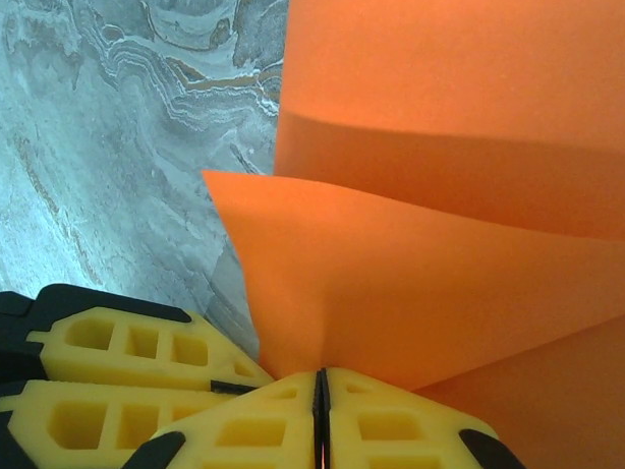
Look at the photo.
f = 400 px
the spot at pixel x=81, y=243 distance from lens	19.5cm.
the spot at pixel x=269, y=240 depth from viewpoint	9.9cm.
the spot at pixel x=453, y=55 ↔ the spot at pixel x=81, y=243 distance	19.0cm.
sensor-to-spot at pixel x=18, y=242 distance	26.2cm.
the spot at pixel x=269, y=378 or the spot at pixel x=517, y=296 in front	The spot at pixel x=517, y=296.
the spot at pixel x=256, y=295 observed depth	10.9cm.
